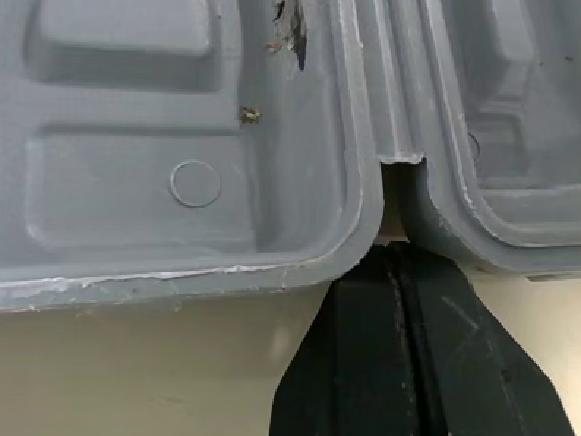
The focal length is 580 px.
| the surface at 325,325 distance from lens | 75 millimetres |
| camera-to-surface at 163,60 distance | 91 millimetres |
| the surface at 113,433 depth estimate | 84 millimetres |
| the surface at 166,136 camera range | 91 millimetres |
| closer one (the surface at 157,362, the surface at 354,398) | The surface at 354,398 |
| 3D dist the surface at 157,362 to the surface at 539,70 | 94 millimetres |
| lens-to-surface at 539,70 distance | 117 millimetres |
